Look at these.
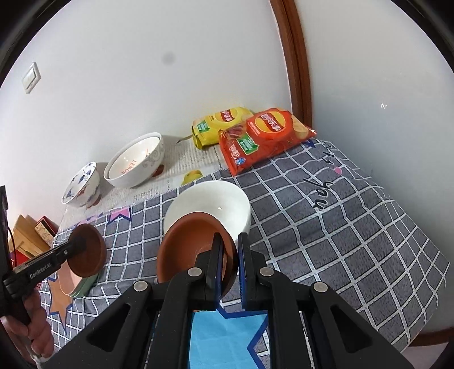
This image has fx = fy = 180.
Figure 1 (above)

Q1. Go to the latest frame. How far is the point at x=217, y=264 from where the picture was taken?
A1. Approximately 8.6 cm.

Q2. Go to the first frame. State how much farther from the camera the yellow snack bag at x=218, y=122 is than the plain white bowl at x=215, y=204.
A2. Approximately 16.0 cm.

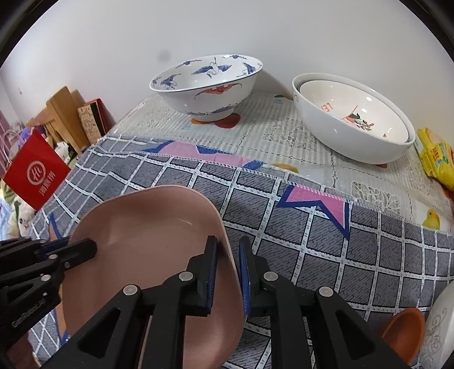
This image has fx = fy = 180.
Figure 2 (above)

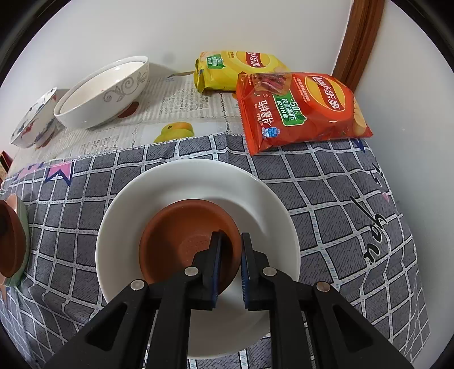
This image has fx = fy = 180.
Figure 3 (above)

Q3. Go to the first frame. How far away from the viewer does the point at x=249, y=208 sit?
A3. Approximately 21.5 cm.

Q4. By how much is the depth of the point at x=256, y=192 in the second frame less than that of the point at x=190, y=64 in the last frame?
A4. 11.9 cm.

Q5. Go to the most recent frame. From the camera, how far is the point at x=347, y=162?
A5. Approximately 19.9 cm.

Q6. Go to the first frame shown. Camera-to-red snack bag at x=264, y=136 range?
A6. Approximately 32.7 cm.

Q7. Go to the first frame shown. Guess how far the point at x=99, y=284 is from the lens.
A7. Approximately 23.3 cm.

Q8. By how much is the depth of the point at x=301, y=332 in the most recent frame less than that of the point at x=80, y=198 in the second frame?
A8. 15.3 cm.

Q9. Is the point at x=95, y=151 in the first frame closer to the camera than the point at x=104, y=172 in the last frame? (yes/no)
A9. No.

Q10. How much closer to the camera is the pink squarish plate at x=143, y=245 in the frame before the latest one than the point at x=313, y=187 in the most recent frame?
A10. 3.0 cm.

